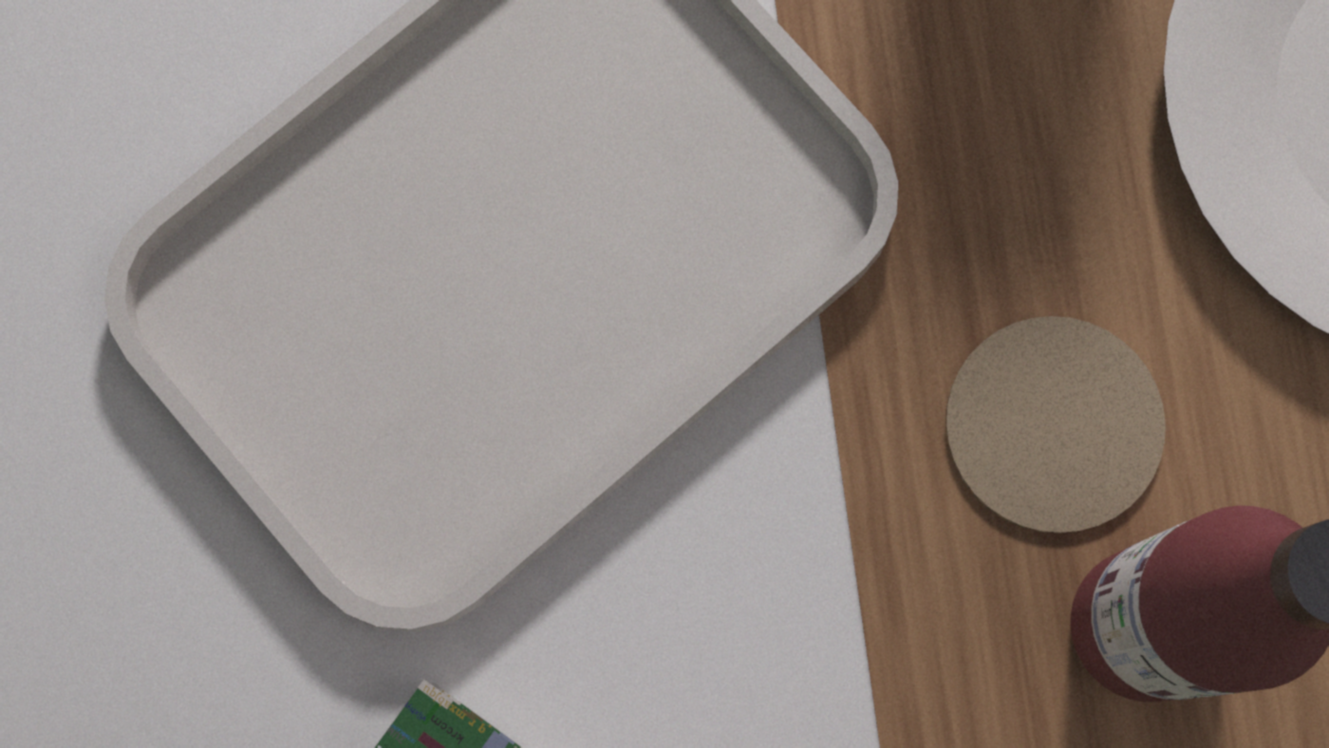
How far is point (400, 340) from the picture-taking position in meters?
0.813

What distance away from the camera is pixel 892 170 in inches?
31.88

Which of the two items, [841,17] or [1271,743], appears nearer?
[1271,743]

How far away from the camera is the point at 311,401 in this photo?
809 millimetres

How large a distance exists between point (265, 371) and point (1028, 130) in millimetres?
324

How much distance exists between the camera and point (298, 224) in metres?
0.822

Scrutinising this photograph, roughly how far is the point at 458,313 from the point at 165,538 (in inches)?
5.72

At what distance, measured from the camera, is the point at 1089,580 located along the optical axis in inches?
30.81

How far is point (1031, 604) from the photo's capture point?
0.797 m

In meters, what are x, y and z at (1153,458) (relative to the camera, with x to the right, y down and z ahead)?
(0.193, 0.033, 0.804)

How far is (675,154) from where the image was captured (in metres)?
0.828

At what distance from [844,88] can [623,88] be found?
9.1 cm

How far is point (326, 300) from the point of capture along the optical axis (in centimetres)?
81.6

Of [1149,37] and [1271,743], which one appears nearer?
[1271,743]

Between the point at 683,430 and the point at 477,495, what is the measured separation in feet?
0.279

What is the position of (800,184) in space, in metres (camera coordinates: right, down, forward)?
(0.055, -0.077, 0.826)
